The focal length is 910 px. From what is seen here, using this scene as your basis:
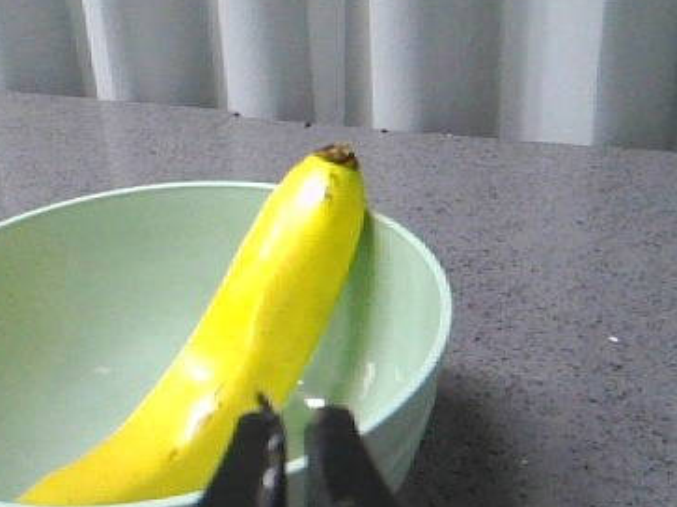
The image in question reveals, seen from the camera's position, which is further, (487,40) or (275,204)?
(487,40)

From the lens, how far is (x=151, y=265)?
39.1 cm

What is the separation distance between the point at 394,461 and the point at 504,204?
0.347 m

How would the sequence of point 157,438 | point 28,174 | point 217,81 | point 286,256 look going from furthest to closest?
point 217,81 > point 28,174 > point 286,256 > point 157,438

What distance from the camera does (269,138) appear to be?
28.06 inches

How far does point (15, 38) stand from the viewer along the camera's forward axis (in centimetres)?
84.6

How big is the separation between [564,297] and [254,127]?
0.339 metres

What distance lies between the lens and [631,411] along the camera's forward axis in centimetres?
39.7

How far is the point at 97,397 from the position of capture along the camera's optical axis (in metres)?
0.377

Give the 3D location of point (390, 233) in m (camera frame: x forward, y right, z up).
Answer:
(0.339, 0.019, 0.007)

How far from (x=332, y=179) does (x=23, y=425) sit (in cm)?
15.3

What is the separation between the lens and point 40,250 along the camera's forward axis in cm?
37.1

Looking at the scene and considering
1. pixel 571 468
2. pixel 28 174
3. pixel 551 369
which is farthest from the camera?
pixel 28 174

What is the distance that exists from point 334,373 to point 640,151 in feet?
1.229

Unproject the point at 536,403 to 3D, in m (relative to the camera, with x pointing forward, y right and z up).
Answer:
(0.403, 0.085, -0.065)

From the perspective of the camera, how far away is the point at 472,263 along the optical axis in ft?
1.693

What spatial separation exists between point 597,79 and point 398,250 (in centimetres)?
37.1

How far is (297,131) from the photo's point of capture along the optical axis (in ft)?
2.371

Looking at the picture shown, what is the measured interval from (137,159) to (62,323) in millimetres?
326

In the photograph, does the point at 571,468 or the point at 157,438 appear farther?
the point at 571,468

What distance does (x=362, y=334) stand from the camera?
35.4cm

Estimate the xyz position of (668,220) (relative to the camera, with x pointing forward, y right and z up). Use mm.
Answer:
(552, 193, 19)

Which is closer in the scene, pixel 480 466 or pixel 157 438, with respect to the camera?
pixel 157 438
